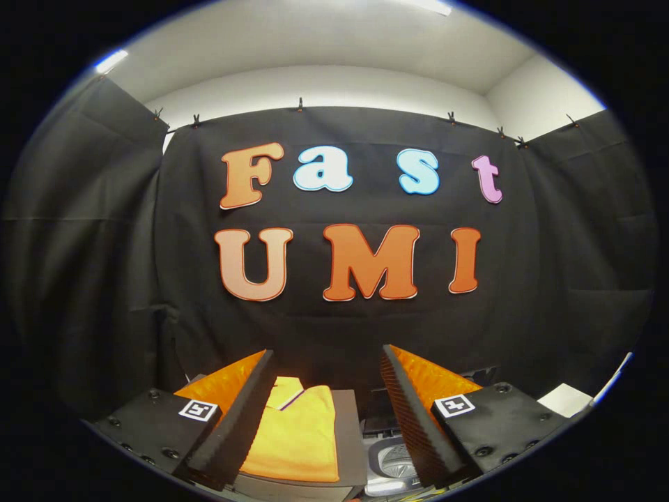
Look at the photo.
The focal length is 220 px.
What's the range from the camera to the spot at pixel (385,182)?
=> The depth is 89.8 cm.
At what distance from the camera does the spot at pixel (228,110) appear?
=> Somewhere near 89.6 cm.
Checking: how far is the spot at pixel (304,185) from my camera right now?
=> That's 87.6 cm.
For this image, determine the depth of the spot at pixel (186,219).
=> Its depth is about 82.4 cm.
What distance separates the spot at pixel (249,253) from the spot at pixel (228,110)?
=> They're about 94.7 cm apart.
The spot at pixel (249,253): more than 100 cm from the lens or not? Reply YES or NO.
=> NO
